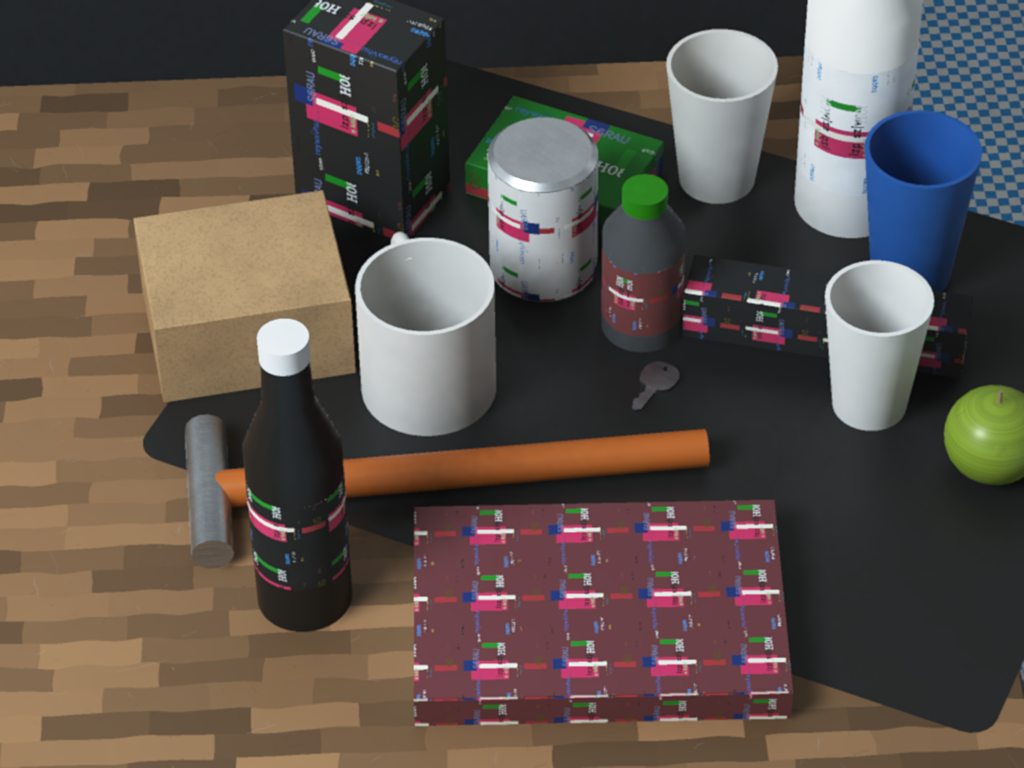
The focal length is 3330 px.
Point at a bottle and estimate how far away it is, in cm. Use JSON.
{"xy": [643, 268], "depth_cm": 219.2}
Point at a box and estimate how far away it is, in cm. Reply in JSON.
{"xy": [240, 290], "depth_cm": 219.3}
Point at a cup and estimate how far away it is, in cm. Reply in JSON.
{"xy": [720, 111], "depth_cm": 227.4}
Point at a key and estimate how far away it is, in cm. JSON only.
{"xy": [655, 382], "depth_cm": 222.4}
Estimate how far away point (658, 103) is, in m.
2.425
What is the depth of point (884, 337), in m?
2.118
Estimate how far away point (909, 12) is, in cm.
219.6
